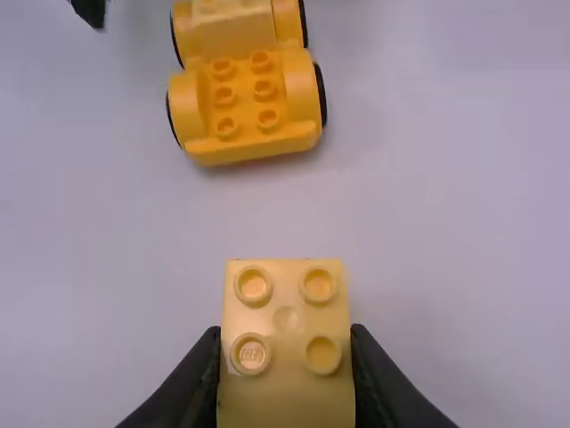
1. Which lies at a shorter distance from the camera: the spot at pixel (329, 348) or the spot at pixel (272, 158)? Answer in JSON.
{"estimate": "spot at pixel (329, 348)"}
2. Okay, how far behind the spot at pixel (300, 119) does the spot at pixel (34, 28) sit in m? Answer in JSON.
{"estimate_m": 0.081}
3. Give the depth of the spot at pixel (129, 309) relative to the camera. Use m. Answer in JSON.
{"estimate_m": 0.128}
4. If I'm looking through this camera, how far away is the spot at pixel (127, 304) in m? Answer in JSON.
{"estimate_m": 0.129}
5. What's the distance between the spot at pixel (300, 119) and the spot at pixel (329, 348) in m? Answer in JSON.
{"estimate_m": 0.083}
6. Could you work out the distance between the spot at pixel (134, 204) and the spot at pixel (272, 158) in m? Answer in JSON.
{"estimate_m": 0.062}
